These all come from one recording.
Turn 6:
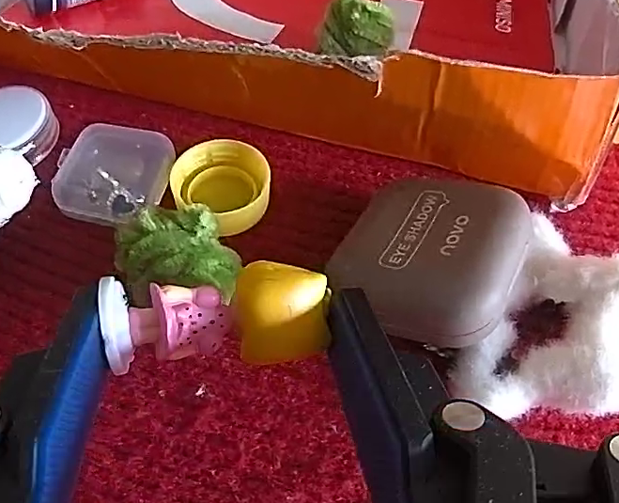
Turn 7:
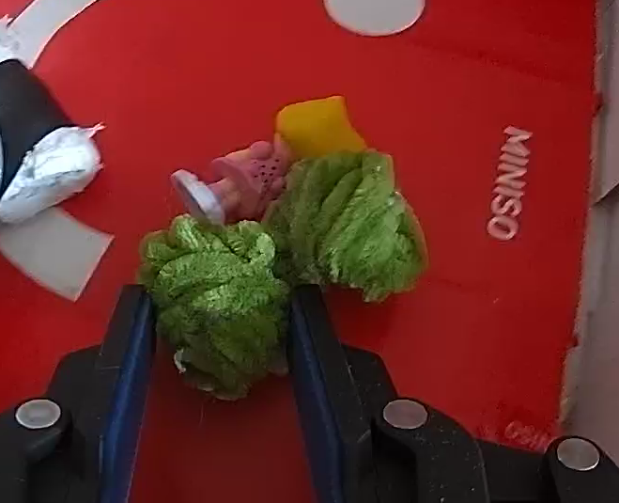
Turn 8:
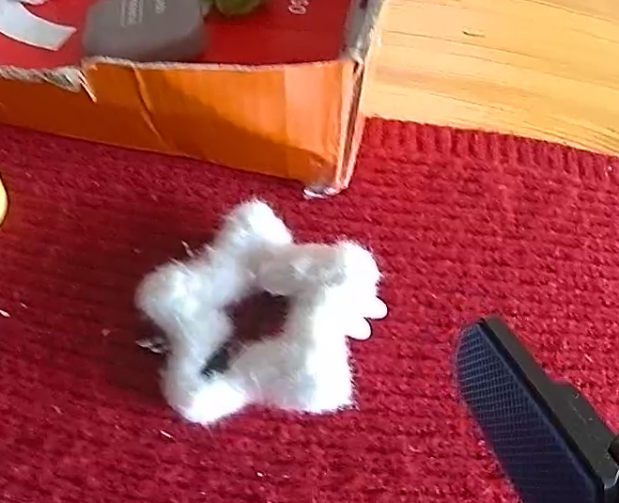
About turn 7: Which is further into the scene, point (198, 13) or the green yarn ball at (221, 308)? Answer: Point (198, 13) lies farther out.
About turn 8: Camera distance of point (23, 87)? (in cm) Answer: Estimated at 15.2 cm.
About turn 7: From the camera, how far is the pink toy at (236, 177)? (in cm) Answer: Its depth is about 13.4 cm.
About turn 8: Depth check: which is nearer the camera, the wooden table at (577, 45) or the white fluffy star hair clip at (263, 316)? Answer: The nearer one is the white fluffy star hair clip.
